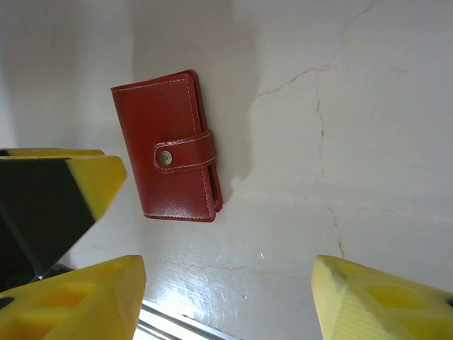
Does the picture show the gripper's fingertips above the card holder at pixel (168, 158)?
no
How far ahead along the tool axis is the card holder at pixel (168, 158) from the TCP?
~0.104 metres
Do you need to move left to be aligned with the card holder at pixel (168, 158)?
yes
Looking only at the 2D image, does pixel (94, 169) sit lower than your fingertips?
no
